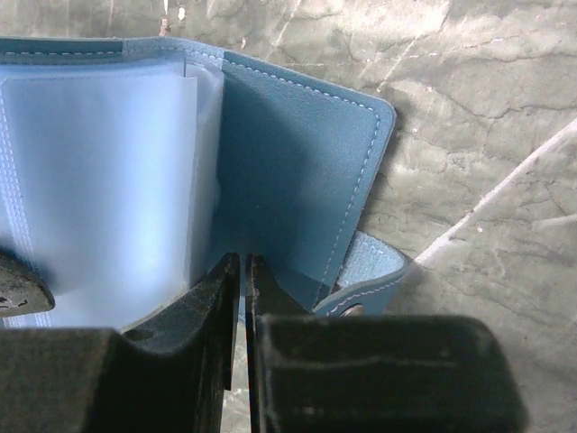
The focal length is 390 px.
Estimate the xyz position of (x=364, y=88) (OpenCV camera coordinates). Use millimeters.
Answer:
(22, -36, 113)

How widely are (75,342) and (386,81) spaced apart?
0.332 feet

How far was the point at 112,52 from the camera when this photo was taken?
108 millimetres

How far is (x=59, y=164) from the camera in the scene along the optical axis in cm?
9.7

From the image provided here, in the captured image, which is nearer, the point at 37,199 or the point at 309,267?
the point at 37,199

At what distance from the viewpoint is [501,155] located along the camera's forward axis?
101 mm

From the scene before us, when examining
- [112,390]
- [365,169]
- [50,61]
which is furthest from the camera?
[365,169]

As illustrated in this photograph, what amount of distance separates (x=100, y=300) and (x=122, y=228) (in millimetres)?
28

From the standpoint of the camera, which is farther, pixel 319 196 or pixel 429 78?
pixel 319 196

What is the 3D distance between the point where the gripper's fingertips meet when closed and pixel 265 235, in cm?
1.7

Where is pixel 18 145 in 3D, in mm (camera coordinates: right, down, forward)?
(-66, -17, 90)

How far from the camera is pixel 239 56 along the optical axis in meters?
0.124

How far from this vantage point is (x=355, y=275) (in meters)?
0.132

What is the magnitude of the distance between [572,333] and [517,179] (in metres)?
0.042

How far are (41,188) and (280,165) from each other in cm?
6.9

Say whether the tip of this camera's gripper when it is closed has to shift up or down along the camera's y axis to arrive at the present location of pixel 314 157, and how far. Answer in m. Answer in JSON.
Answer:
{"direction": "up", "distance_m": 0.036}

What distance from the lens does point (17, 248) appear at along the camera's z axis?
0.347 feet

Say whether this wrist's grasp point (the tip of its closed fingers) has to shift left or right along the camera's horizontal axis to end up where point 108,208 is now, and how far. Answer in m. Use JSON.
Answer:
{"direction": "left", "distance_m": 0.035}

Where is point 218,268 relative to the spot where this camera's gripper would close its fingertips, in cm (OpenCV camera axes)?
(-0.7, 0.0, -1.7)

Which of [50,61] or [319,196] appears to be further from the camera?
[319,196]

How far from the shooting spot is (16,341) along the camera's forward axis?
33 millimetres

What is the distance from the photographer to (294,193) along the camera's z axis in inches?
5.07

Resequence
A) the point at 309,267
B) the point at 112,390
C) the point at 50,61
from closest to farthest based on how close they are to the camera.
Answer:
the point at 112,390
the point at 50,61
the point at 309,267

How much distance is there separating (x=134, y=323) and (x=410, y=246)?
3.74 inches

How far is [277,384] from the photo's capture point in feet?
0.104

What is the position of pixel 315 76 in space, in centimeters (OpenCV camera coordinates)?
(0.8, -4.3, 12.0)

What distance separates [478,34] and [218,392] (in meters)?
0.104
